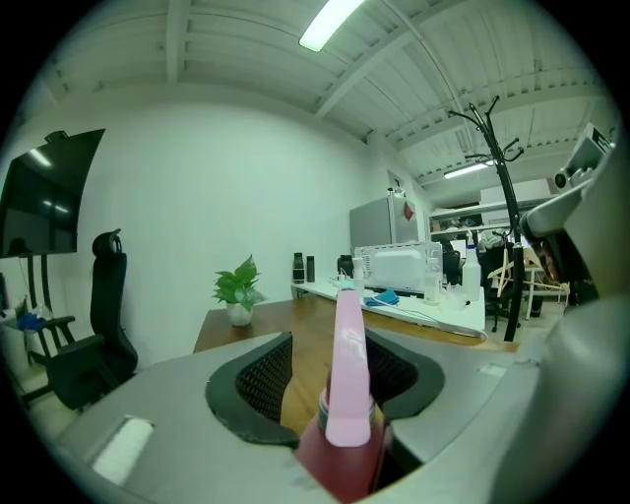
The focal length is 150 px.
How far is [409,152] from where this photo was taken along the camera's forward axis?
210.5cm

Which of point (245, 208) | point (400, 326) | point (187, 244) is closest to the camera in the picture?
point (400, 326)

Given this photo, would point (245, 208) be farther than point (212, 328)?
Yes

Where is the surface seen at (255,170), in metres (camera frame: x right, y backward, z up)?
(-0.491, -1.047, 0.662)

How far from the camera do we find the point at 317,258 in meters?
1.31

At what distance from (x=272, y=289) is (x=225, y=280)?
659 millimetres

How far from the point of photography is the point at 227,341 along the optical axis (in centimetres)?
34.7

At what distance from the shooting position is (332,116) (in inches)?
59.89

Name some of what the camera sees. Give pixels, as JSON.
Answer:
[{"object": "bottle", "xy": [346, 394]}]

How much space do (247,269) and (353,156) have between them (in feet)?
6.29

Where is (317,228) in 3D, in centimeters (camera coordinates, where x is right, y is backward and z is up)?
(0.3, -132.3, 22.3)

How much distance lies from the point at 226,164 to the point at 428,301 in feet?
4.84

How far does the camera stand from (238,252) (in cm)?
97.3

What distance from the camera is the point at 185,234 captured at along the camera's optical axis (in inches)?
31.02

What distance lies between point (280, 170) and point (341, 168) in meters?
0.74

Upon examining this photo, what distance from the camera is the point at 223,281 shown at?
455mm

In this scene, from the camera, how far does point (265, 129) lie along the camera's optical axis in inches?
42.87
